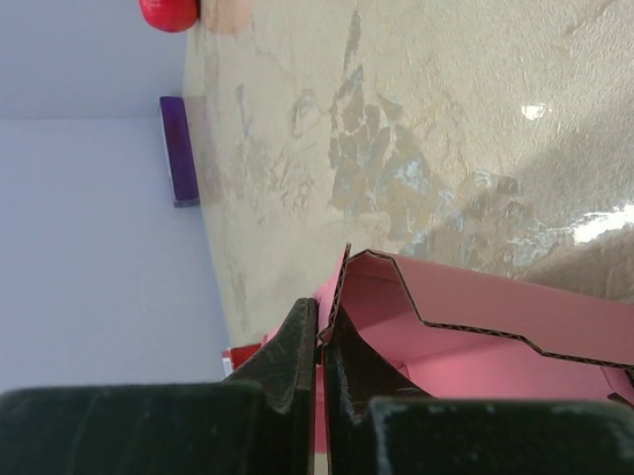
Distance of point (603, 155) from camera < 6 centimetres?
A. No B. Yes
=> A.
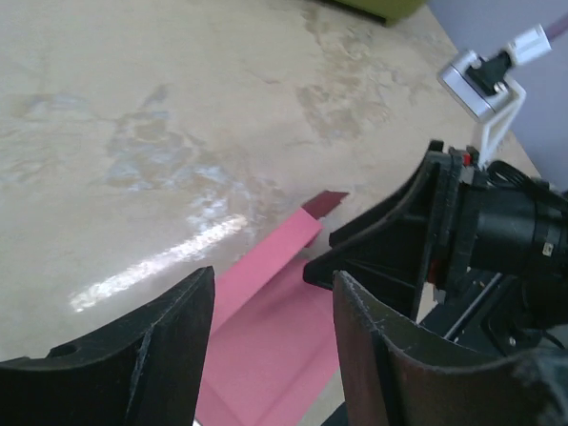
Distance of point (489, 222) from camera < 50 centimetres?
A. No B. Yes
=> B.
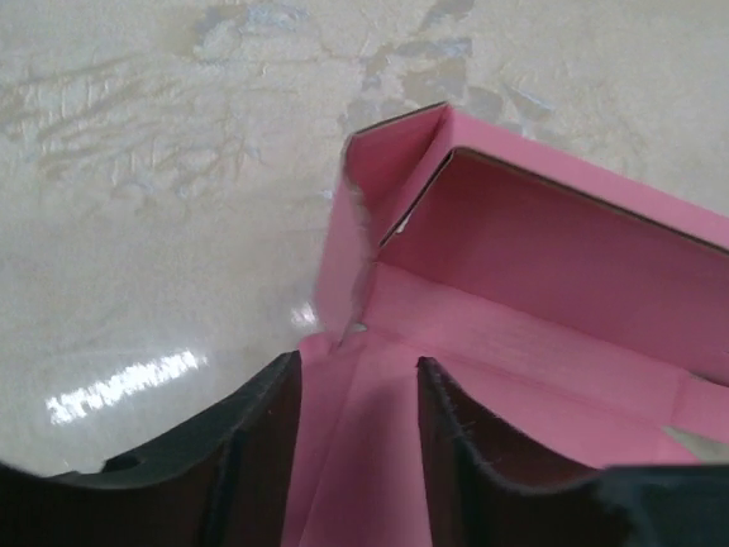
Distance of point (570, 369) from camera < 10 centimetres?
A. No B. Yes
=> A.
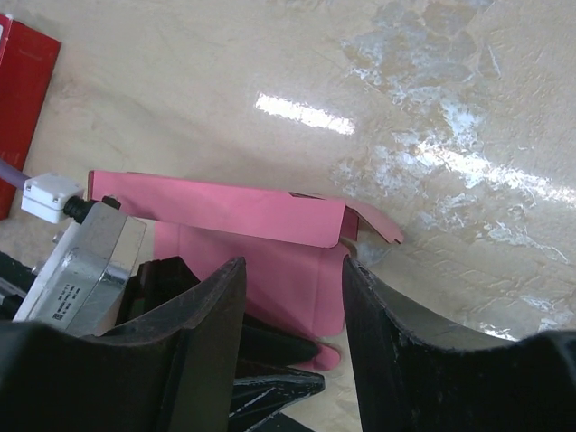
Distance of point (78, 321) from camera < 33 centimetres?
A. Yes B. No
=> A.
